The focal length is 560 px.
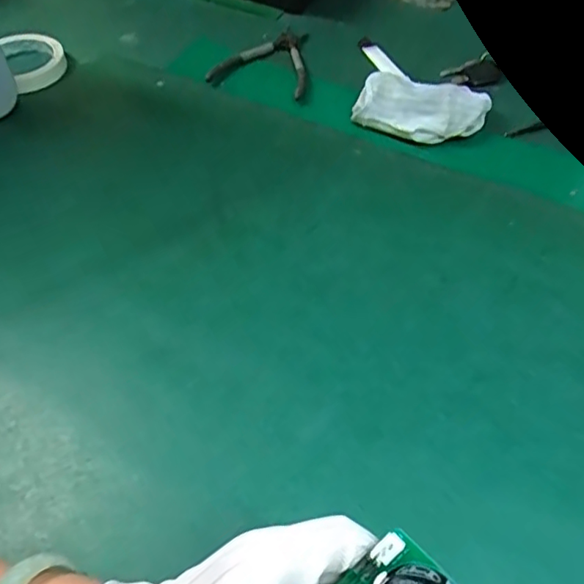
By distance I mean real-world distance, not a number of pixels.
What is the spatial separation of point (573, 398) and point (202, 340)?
0.859 feet

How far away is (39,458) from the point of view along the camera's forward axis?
14.22 inches

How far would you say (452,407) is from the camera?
0.382 meters

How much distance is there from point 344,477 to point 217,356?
0.124 metres

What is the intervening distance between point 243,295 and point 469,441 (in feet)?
0.630

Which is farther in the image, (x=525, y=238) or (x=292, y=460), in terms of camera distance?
(x=525, y=238)

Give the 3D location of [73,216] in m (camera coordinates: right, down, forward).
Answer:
(-0.207, -0.072, 0.534)

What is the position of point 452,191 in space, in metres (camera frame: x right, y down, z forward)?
(0.147, -0.092, 0.514)

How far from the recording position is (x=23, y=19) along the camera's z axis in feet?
2.211

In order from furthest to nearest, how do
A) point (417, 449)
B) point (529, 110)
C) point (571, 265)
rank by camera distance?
point (529, 110), point (571, 265), point (417, 449)

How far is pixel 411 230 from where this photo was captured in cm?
48.2

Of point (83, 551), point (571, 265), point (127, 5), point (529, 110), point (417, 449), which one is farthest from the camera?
point (127, 5)

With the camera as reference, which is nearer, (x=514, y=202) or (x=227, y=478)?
(x=227, y=478)

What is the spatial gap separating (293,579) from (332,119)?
0.450m

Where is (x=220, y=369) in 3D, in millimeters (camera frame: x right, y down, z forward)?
(-51, 55, 399)

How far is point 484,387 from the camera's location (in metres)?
0.392

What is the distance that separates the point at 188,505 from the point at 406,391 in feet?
0.531

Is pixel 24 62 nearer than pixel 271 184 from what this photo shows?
No

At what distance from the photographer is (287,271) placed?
1.475 ft

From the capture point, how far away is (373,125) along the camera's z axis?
0.558 meters

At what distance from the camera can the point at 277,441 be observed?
0.366 m

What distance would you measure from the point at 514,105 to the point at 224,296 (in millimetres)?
390

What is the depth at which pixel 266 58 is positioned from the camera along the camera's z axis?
64.4 centimetres
